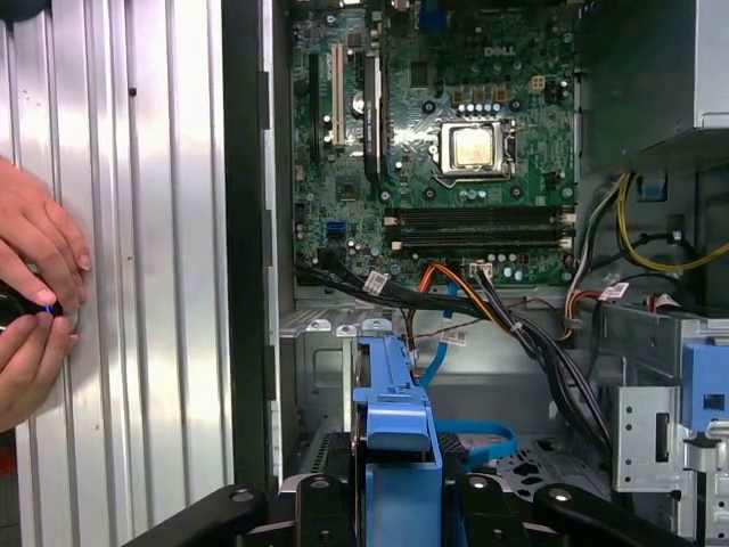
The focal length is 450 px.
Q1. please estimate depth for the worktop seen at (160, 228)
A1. about 43.8 centimeters

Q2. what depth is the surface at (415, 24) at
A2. about 39.6 centimeters

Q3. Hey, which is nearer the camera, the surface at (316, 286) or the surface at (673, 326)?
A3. the surface at (673, 326)

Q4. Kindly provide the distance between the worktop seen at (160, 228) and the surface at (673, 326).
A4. about 42.5 centimeters

